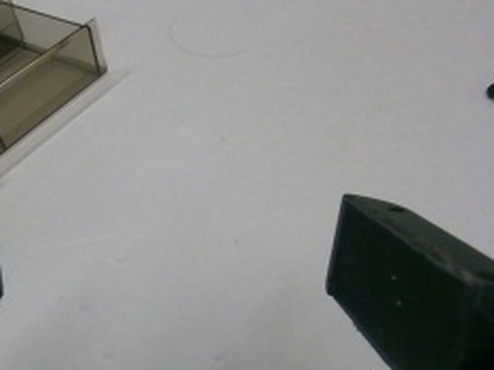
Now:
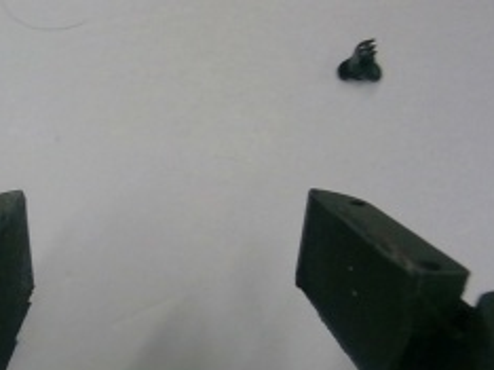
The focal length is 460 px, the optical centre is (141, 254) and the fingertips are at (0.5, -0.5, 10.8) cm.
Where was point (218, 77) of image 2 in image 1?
[366, 95]
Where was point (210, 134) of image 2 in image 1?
[358, 140]
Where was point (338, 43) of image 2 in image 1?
[487, 68]
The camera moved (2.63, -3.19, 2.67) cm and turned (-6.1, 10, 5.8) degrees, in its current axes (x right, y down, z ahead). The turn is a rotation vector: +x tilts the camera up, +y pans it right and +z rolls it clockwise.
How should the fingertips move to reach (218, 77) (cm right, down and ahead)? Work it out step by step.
Match in image 1: (366, 95)
Lens distortion: small
Without the rotation = (366, 95) rotated by (6.1, -10, -5.8) degrees = (262, 32)
Disparity in y = 32 − 77 = -45 px
Pixels from centre = 32 − 254 = -222 px
Depth = (focal length × move down − pixels from centre × move ahead) ÷ disparity = (460 × (-3.19) − (-222) × 2.67) ÷ (-45) = (-1467.4 − (-592.74)) ÷ (-45) = -874.66 ÷ (-45) = 19.4 cm
Right of the camera = (x − centre x) × depth ÷ focal length = (218 − 141) × 19.4 ÷ 460 = 3.2 cm
Down from the camera = (y − centre y) × depth ÷ focal length = (77 − 254) × 19.4 ÷ 460 = -7.5 cm
From the fingertips = (right, down, depth) − fingertips = (3.2, -7.5, 19.4) − (0.5, -0.5, 10.8) = (2.7, -7.0, 8.6) cm
Between the fingers? no
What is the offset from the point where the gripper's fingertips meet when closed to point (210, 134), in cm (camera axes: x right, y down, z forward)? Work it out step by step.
Match in image 1: (358, 140)
Lens distortion: small
Without the rotation = (358, 140) rotated by (6.1, -10, -5.8) degrees = (258, 78)
Disparity in y = 78 − 134 = -56 px
Pixels from centre = 78 − 254 = -176 px
Depth = (focal length × move down − pixels from centre × move ahead) ÷ disparity = (460 × (-3.19) − (-176) × 2.67) ÷ (-56) = (-1467.4 − (-469.92)) ÷ (-56) = -997.48 ÷ (-56) = 17.8 cm
Right of the camera = (x − centre x) × depth ÷ focal length = (210 − 141) × 17.8 ÷ 460 = 2.7 cm
Down from the camera = (y − centre y) × depth ÷ focal length = (134 − 254) × 17.8 ÷ 460 = -4.6 cm
From the fingertips = (right, down, depth) − fingertips = (2.7, -4.6, 17.8) − (0.5, -0.5, 10.8) = (2.2, -4.1, 7.0) cm
Between the fingers? no
